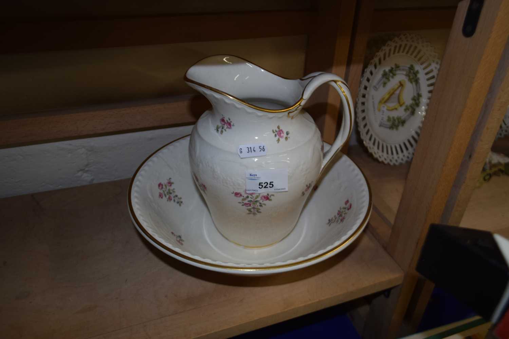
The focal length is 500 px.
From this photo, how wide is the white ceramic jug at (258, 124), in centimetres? 25.9 centimetres
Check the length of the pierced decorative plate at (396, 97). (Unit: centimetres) 25.8 centimetres
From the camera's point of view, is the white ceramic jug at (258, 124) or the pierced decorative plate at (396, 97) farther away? the pierced decorative plate
